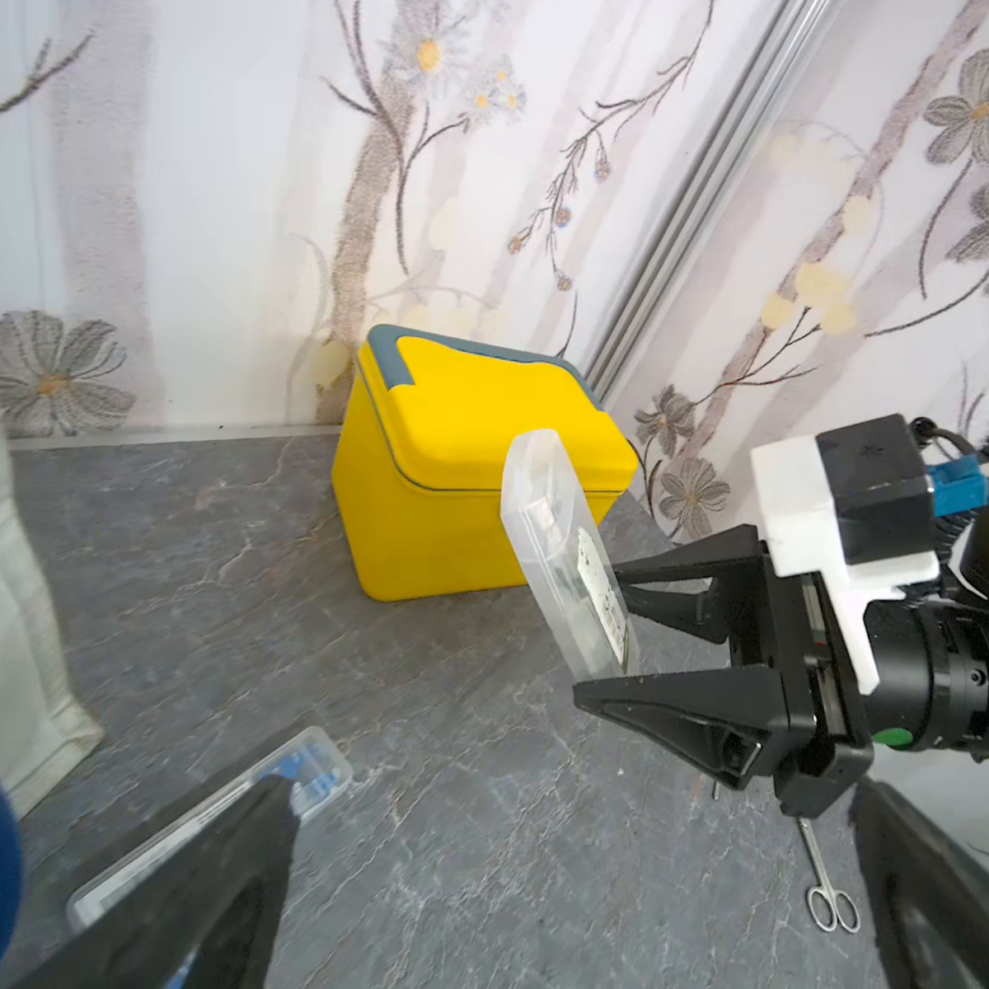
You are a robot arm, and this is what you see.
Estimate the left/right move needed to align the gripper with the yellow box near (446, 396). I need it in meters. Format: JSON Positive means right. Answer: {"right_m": -0.089}
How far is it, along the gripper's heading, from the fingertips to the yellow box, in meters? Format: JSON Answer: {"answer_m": 0.314}
